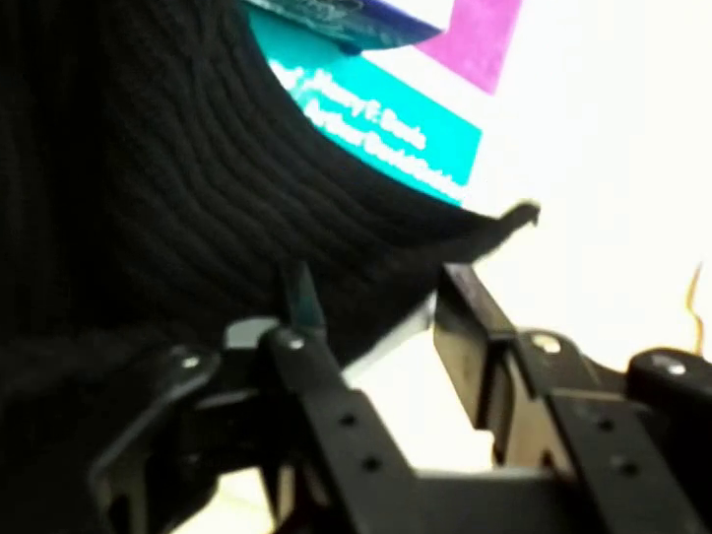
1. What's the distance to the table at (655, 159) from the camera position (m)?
0.346
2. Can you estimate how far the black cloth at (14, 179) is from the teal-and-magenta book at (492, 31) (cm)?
16.4
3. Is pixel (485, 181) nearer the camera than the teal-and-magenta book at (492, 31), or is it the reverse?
teal-and-magenta book at (492, 31)
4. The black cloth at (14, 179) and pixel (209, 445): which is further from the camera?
black cloth at (14, 179)
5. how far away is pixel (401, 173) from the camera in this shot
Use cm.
22.8
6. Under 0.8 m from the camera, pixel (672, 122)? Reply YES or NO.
YES
